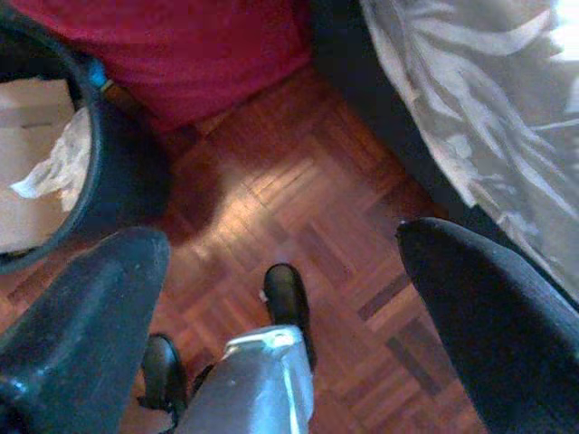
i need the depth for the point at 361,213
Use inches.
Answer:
Somewhere near 26.2 in.
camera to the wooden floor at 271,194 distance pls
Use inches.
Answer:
The depth is 26.8 in.
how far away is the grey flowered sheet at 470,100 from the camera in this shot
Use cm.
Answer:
Close to 34.6 cm.
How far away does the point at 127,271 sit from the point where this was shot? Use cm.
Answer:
7.6 cm.
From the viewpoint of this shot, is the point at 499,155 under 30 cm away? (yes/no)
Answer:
no
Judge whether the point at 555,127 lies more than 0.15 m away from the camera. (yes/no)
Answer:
yes
